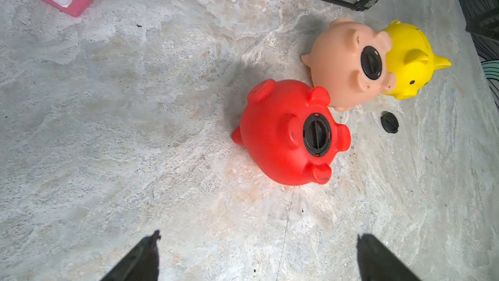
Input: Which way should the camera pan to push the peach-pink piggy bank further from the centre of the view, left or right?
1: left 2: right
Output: 1
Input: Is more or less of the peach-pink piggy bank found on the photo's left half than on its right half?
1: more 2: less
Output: 2
